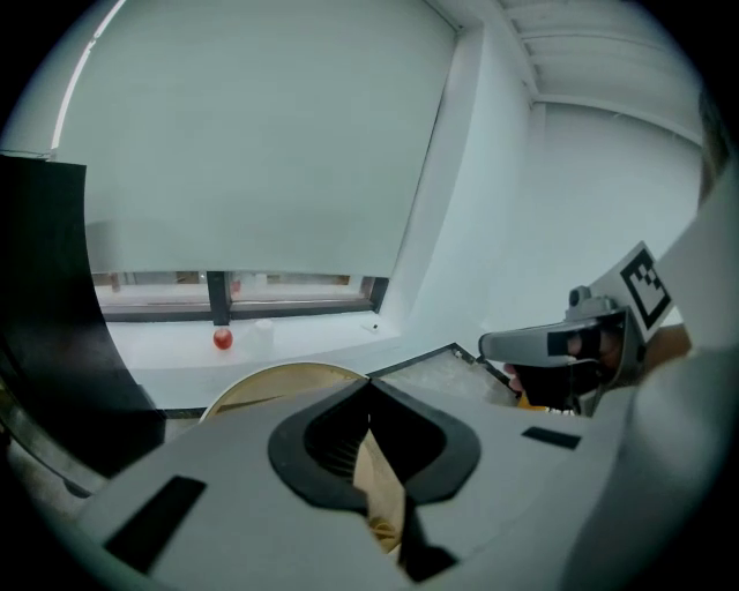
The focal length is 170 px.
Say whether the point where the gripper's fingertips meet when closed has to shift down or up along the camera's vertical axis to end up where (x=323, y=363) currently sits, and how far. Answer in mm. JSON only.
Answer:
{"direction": "down", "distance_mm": 197}

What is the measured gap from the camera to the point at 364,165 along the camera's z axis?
648 millimetres

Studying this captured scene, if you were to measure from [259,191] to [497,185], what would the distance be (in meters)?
1.341

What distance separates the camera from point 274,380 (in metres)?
0.511

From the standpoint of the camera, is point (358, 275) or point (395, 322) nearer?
point (358, 275)

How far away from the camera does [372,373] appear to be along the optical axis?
3.545 feet

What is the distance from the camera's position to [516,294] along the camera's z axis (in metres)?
1.298

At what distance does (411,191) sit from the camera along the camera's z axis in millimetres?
830

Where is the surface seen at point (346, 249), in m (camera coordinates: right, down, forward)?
(-0.107, -0.210, 0.798)

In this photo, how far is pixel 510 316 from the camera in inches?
52.87

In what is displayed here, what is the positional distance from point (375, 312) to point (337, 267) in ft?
1.630

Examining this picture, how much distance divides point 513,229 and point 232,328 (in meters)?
2.159

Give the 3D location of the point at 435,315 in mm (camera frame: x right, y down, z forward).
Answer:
(451, 146, 1143)

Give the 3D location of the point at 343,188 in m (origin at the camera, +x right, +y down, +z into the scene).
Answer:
(-0.109, -0.440, 0.654)

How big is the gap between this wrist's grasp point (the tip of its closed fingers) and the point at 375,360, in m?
0.982

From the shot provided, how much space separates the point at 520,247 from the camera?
1240 mm

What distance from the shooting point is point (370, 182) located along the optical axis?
0.701 metres

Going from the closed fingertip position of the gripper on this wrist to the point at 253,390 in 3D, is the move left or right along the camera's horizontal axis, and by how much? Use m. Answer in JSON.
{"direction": "left", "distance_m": 0.379}

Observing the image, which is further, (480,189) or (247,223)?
(480,189)

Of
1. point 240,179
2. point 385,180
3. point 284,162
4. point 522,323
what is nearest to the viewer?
point 240,179

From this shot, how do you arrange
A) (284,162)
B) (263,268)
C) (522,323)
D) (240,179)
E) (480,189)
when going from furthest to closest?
(522,323) → (480,189) → (263,268) → (284,162) → (240,179)

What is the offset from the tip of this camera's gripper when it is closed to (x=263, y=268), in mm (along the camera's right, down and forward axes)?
(-431, -158, 520)

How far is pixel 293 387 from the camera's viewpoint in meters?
0.552

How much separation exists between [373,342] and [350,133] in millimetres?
978

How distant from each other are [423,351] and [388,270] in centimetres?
75.7

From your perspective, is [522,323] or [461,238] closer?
[461,238]

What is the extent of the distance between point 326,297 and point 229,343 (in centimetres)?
62.9
